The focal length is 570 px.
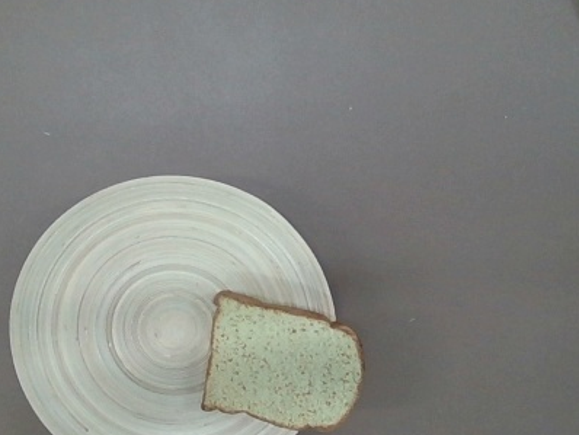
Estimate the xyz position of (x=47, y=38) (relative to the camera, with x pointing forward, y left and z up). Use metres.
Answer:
(0.500, 0.218, 0.161)

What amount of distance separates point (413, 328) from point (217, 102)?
0.950 feet

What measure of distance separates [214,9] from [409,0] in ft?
0.575

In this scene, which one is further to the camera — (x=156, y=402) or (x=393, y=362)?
(x=393, y=362)

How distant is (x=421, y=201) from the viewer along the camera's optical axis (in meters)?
0.555

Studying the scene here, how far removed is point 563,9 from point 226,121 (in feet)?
1.053

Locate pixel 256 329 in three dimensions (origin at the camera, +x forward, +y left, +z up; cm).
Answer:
(50.7, 3.0, -10.2)

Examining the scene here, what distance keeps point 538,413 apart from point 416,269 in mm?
203

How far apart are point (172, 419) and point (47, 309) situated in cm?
16.2

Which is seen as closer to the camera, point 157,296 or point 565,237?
point 157,296

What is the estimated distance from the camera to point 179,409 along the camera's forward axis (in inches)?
20.96

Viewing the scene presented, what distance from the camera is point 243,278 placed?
1.720 feet

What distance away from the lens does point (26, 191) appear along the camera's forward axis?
510 mm

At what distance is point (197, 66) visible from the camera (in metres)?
0.519

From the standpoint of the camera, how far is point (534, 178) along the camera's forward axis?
0.564m

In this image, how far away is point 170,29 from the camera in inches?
20.19

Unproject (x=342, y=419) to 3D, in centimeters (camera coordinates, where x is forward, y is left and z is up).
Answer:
(49.8, -4.7, -18.1)

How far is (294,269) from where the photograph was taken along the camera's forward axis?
20.20 inches

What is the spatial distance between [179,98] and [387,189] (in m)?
0.213

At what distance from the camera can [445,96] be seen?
54.8 centimetres
